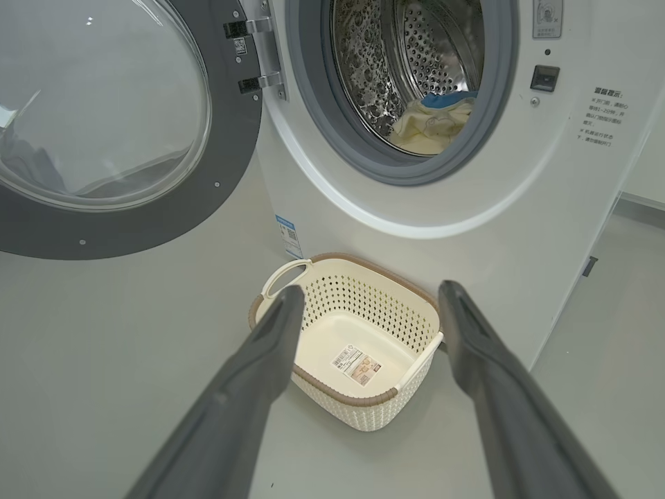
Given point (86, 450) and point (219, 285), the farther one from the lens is point (219, 285).
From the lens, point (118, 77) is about 427 millimetres away.
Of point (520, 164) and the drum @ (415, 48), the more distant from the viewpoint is the drum @ (415, 48).
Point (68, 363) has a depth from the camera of 717 millimetres.
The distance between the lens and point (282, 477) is 501 millimetres.
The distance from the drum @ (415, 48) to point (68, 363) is 915 millimetres.
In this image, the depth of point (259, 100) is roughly 551 millimetres.
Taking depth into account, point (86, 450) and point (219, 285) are 378 millimetres apart.
